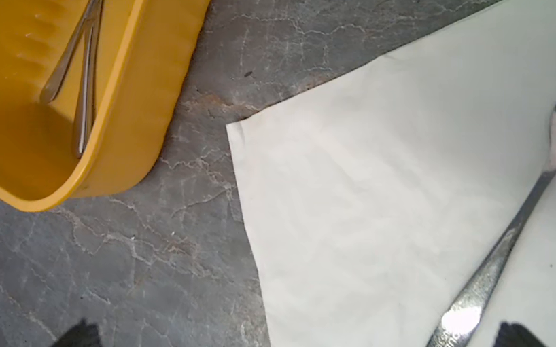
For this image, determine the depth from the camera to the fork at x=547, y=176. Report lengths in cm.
Somewhere near 19.5 centimeters.
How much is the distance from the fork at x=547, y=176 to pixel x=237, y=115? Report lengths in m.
Straight line: 0.167 meters.
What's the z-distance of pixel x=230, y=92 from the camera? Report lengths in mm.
Somewhere near 283 millimeters.
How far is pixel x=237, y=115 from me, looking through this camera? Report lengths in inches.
The camera is 11.0 inches from pixel x=237, y=115.
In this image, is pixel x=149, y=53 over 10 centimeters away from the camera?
yes
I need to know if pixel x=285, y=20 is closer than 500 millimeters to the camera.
yes
